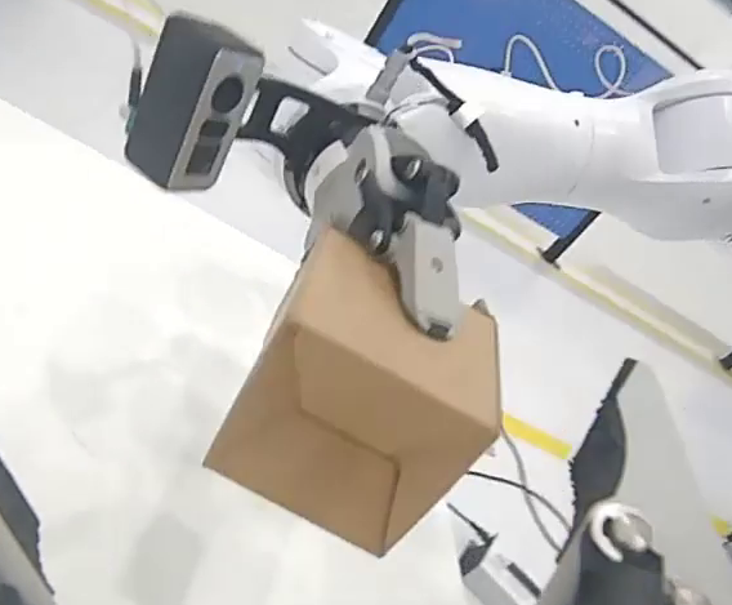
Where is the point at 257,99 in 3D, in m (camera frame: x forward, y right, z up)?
(0.308, -0.054, 0.101)

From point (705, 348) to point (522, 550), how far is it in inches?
116.36

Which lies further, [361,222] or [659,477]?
[361,222]

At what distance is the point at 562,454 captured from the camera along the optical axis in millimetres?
2031

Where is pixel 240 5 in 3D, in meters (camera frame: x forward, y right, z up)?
(2.826, -0.575, 1.358)

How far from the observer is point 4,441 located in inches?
12.76

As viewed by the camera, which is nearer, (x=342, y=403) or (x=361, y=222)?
(x=342, y=403)

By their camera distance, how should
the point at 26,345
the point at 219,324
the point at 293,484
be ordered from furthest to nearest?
the point at 219,324 > the point at 26,345 > the point at 293,484

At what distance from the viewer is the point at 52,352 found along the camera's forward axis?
1.280ft

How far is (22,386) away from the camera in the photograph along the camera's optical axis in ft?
1.173

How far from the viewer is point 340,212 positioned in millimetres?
282

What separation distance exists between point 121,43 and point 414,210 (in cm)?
273.9

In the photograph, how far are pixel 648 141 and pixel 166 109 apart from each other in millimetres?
340

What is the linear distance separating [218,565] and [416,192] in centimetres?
24.7

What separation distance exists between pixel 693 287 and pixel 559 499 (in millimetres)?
2458

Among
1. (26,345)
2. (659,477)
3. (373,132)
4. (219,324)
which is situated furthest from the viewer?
(219,324)

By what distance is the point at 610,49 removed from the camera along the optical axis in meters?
2.947

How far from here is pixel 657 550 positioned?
0.287 ft

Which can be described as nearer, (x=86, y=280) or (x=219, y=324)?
(x=86, y=280)

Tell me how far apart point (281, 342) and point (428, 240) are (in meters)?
0.079

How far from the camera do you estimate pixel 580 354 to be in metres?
2.801

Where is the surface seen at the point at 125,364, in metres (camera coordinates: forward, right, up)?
(0.424, -0.171, -0.044)

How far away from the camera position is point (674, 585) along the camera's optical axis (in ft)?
0.273
